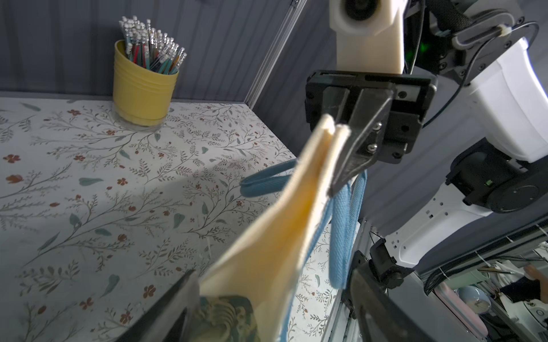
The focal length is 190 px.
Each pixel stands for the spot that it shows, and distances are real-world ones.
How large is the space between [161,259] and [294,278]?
12.22 inches

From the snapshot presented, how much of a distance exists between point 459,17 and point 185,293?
0.280m

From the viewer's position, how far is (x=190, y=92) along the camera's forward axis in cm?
68.1

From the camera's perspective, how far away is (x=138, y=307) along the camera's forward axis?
0.268m

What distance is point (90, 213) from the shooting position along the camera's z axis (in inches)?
12.12

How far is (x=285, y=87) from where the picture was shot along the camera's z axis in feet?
2.770

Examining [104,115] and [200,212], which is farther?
[104,115]

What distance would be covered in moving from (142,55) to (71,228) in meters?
0.320

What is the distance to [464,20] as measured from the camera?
167 mm

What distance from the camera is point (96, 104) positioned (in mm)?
447

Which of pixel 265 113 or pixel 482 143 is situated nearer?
pixel 482 143

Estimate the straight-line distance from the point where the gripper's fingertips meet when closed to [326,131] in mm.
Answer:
76

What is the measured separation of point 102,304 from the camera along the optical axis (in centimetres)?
25.2

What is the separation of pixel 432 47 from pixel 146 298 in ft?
1.488

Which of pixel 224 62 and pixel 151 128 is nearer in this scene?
pixel 151 128

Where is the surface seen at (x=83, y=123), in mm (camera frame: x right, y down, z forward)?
(-397, -91, 400)

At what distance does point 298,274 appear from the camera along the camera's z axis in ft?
0.325

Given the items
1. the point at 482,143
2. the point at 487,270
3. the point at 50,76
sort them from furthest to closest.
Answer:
the point at 487,270
the point at 50,76
the point at 482,143

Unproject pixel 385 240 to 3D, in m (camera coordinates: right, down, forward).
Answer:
(0.271, 0.160, 0.467)

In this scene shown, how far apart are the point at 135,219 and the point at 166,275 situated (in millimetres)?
109

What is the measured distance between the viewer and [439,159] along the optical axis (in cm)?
62.3

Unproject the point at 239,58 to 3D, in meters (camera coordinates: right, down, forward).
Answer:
(-0.129, -0.399, 0.730)

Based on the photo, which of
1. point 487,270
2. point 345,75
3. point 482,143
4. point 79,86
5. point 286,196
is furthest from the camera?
point 487,270

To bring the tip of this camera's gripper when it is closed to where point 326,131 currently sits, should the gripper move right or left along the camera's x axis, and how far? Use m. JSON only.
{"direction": "right", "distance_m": 0.028}

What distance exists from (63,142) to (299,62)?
74.9cm

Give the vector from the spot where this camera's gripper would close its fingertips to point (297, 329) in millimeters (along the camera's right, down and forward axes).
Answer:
(45, 233, 270)

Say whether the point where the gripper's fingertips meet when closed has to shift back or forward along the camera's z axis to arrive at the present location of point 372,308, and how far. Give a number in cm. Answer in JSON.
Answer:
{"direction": "back", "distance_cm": 2.0}
